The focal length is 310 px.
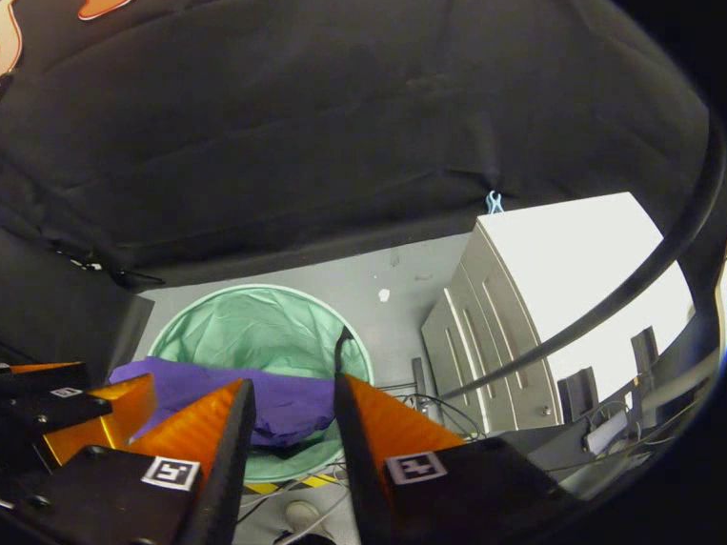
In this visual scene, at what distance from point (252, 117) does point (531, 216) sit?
0.64 metres

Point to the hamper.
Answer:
(260, 324)

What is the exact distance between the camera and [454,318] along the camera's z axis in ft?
2.29

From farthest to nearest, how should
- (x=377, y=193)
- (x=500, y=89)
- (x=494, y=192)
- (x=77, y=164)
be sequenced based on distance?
(x=494, y=192)
(x=377, y=193)
(x=500, y=89)
(x=77, y=164)

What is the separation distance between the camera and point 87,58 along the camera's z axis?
253 mm

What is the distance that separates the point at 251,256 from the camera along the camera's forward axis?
110.1 cm

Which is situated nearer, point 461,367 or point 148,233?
point 461,367

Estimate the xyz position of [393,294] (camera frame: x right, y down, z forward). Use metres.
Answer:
(0.119, 0.099, 1.196)

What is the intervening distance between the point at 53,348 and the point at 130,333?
1.196 feet

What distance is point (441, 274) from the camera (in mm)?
1223

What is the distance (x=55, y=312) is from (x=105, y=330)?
0.817ft

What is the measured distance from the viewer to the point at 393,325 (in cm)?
112.8

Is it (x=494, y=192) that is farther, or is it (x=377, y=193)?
(x=494, y=192)

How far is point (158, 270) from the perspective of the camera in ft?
3.19

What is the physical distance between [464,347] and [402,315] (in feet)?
1.65

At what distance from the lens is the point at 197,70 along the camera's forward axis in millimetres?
426

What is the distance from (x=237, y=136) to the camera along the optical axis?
62.6cm

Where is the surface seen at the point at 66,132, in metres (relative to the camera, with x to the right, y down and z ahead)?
(-0.650, -0.368, 0.370)
